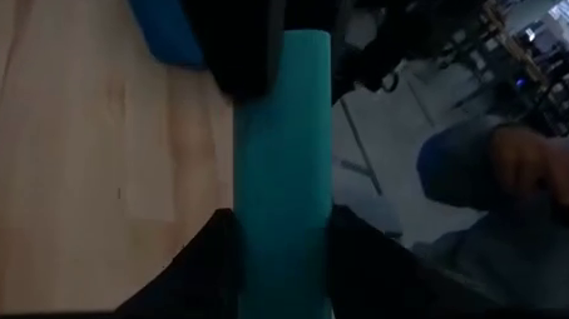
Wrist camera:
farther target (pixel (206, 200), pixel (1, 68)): pixel (206, 200)
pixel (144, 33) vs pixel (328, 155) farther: pixel (144, 33)
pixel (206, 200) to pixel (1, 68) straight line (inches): 7.2
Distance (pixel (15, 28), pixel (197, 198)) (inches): 7.7
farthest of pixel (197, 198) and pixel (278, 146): pixel (197, 198)
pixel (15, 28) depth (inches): 11.6
